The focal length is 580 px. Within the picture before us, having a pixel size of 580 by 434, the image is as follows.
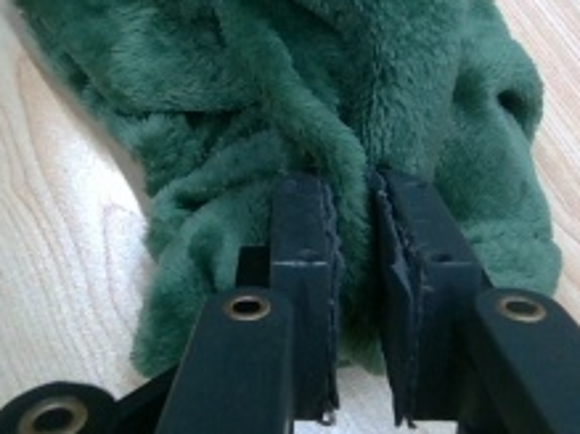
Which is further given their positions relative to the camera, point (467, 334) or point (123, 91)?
point (123, 91)

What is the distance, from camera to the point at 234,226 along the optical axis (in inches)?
4.60

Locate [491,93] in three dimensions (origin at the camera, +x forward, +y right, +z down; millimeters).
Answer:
(132, 47, -29)

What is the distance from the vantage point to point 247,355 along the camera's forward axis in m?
0.063

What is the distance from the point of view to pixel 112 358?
149mm

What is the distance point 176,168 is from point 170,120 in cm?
1.3

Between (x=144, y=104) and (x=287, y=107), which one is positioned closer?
(x=287, y=107)

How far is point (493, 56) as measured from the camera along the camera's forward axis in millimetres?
138

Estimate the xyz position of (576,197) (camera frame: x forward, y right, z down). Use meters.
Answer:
(0.201, 0.101, -0.007)

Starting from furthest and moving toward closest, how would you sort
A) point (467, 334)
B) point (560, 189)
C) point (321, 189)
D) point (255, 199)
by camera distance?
1. point (560, 189)
2. point (255, 199)
3. point (321, 189)
4. point (467, 334)

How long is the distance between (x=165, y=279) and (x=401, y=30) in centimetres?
6.2

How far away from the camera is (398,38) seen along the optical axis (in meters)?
0.096

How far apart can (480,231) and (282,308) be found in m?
0.070

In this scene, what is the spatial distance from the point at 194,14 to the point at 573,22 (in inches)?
6.57

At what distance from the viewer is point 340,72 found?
10.6 centimetres

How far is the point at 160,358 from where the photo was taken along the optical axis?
0.359ft

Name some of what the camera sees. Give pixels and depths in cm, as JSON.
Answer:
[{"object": "cloth", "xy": [295, 62], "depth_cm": 10.8}]

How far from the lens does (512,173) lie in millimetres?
128
